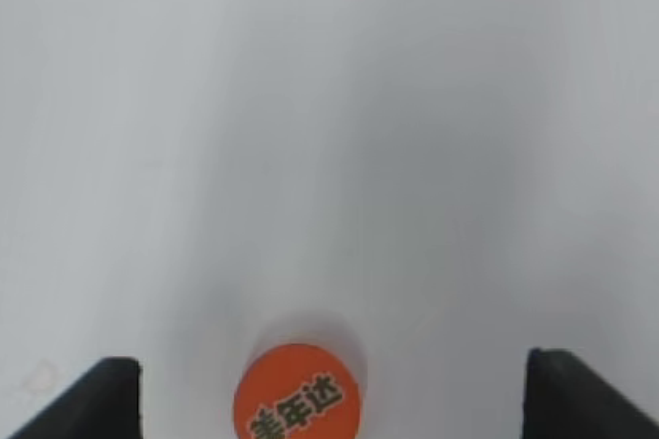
**Question:** How much further along its pointing direction must the tool tip go to reach the level of the orange cap? Roughly is fine.
**Answer:** ~4 centimeters

**Question:** Is the gripper pointing at the orange cap tightly enough, meaning within 1 centimeter? Yes or no?
**Answer:** no

